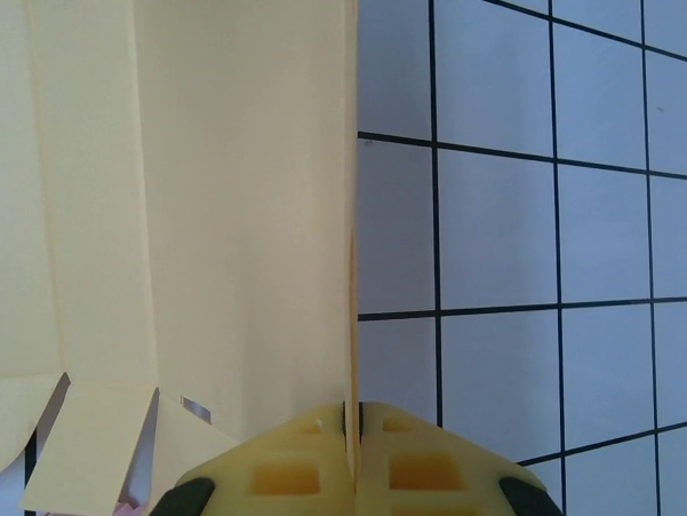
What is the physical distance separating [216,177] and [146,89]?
6.1 centimetres

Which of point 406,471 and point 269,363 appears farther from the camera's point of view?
point 269,363

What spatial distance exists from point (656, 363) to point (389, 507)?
0.376 meters

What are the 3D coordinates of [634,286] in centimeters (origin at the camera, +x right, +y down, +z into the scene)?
(22.0, 2.2, 33.7)

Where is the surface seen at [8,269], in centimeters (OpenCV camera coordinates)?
(-12.9, 0.4, 17.3)

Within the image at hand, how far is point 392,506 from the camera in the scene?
0.183 feet

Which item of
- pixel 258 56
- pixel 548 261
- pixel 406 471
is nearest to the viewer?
pixel 406 471

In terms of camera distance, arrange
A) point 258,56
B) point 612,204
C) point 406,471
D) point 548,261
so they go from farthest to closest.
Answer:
point 612,204
point 548,261
point 258,56
point 406,471

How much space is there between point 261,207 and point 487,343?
20.0 centimetres

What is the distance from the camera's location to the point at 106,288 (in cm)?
18.0

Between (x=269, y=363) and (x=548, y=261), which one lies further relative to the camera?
(x=548, y=261)

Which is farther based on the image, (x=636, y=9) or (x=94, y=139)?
(x=636, y=9)

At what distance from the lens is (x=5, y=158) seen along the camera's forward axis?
0.568 ft

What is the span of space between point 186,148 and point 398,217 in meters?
0.133

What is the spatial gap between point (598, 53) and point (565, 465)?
29.5 cm

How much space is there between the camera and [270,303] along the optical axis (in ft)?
0.410

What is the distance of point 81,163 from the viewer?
0.177m

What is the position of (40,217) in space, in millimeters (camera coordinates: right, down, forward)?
(-119, -16, 176)

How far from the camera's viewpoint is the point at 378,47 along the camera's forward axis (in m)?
0.256

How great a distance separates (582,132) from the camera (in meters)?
0.321

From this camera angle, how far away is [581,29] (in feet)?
1.067

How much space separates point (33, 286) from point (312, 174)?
135 millimetres

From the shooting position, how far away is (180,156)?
0.159m
